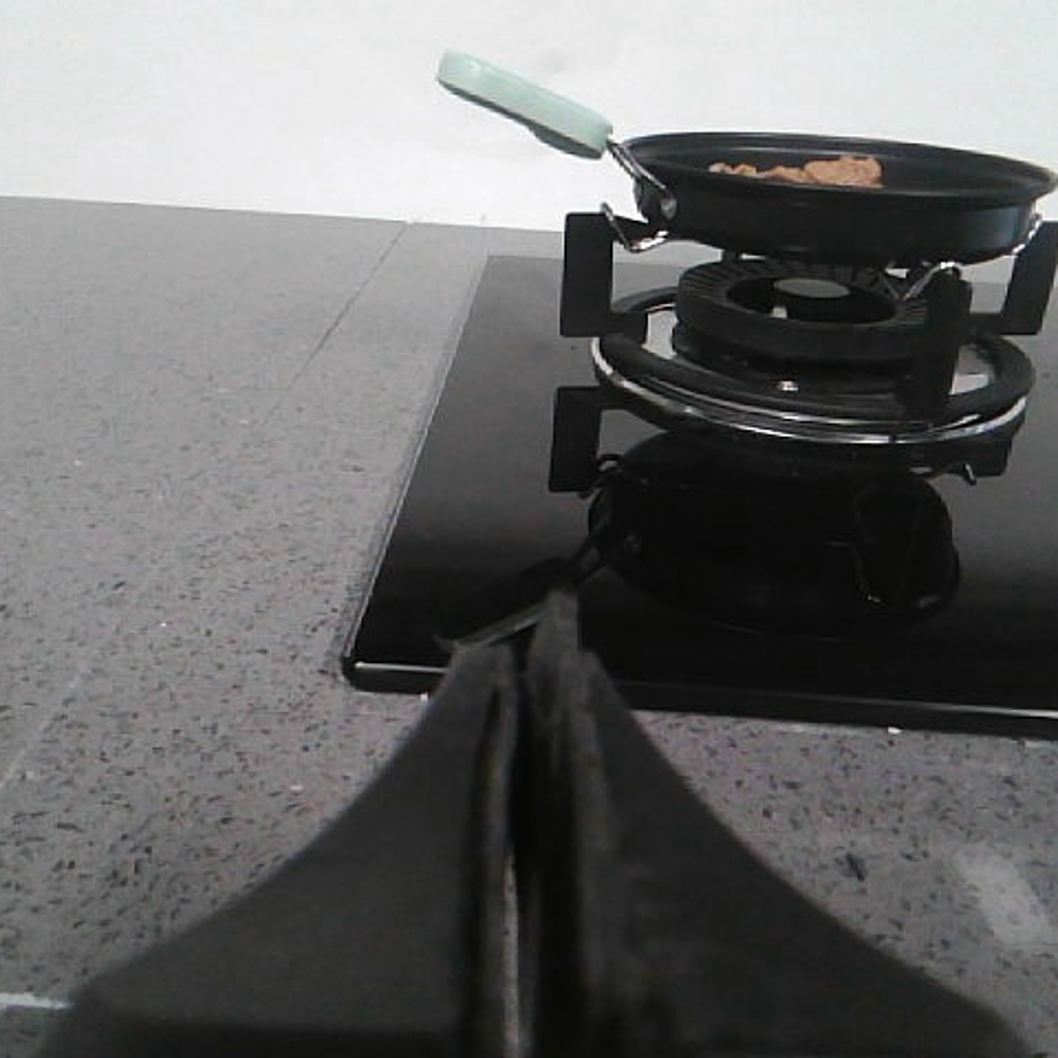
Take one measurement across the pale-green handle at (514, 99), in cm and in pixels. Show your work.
Actual size ≈ 6.4 cm
Opposite edges: (439, 62), (609, 147)
Apparent size = √((609 − 439)² + (147 − 62)²) = 190 px
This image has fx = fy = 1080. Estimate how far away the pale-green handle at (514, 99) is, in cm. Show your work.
Depth = focal length × actual size / apparent size = 1080 × 6.4 / 190 = 36.4 cm
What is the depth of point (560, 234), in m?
0.707
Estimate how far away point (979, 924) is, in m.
0.196
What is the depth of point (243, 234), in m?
0.655
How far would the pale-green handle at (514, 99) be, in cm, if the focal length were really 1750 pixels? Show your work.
Depth = focal length × actual size / apparent size = 1750 × 6.4 / 190 = 58.9 cm
